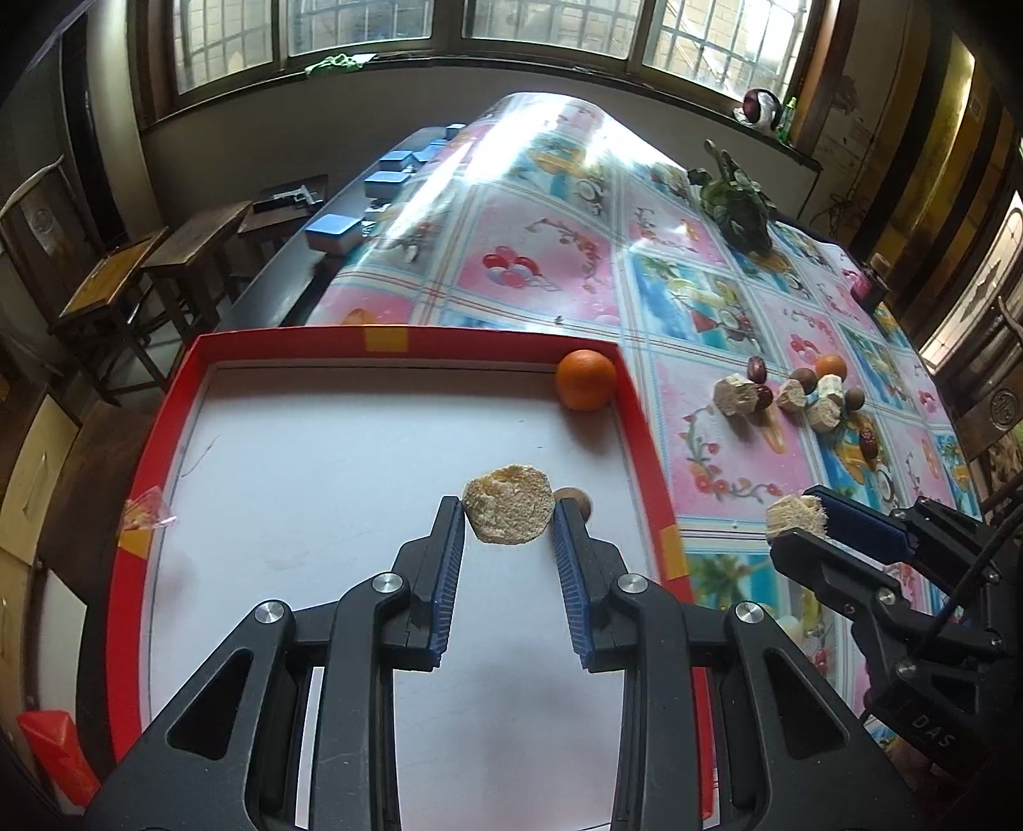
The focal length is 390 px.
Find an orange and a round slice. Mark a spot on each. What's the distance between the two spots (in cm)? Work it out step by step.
Orange: at (584, 379), depth ≈ 20.8 cm
Round slice: at (509, 503), depth ≈ 11.9 cm
Gap across the image ≈ 6.2 cm
Depth gap = 20.8 − 11.9 = 8.9 cm
Straight-line distance = √(gap across the image² + depth gap²) = √(6.2² + 8.9²) = 10.8 cm
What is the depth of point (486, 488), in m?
0.120
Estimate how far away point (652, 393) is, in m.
0.249
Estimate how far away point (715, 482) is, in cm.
21.4
